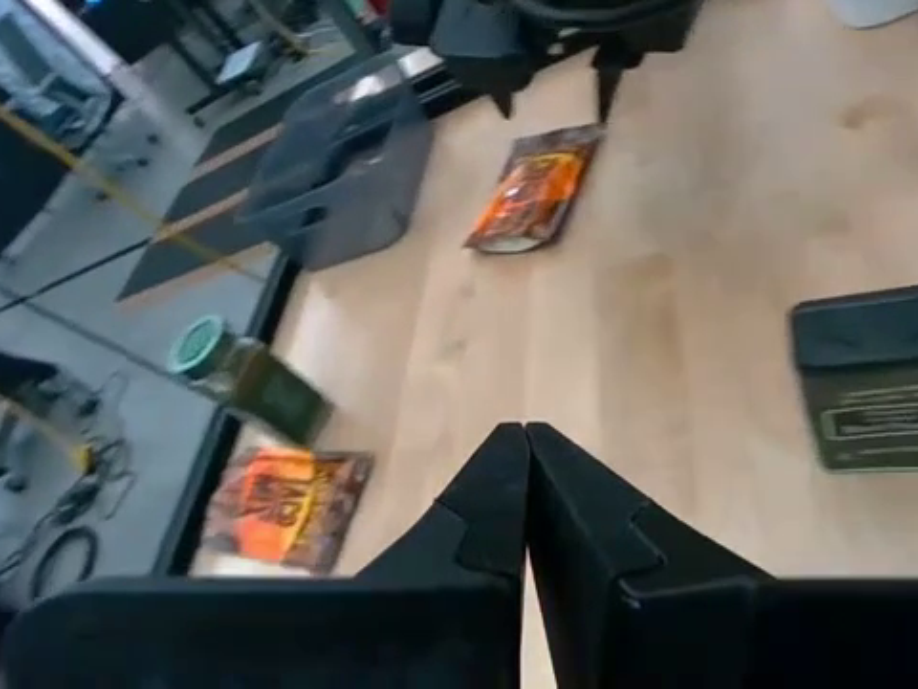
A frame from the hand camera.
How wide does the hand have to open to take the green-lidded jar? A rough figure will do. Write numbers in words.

Five centimetres.

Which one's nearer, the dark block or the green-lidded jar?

The dark block.

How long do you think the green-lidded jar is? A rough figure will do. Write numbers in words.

Eleven centimetres.

